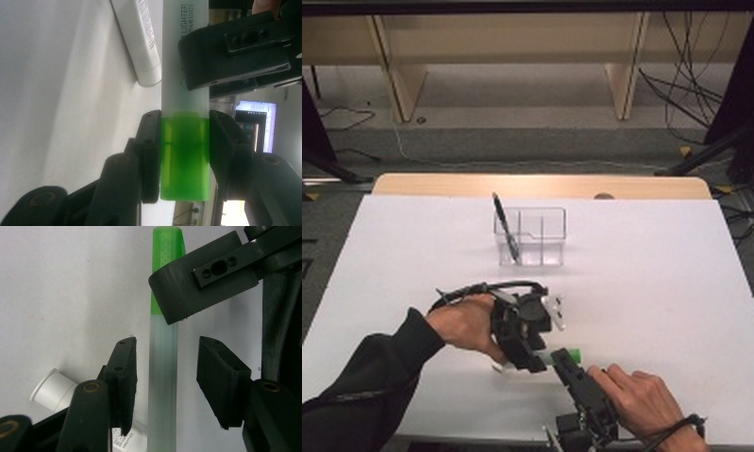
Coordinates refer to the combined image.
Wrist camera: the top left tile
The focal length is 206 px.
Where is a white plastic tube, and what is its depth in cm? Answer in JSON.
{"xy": [139, 38], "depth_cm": 15.7}
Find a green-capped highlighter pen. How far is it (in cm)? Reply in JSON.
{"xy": [184, 137], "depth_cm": 8.1}
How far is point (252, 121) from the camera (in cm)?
161.3
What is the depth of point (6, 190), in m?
0.087
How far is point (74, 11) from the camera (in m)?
0.113
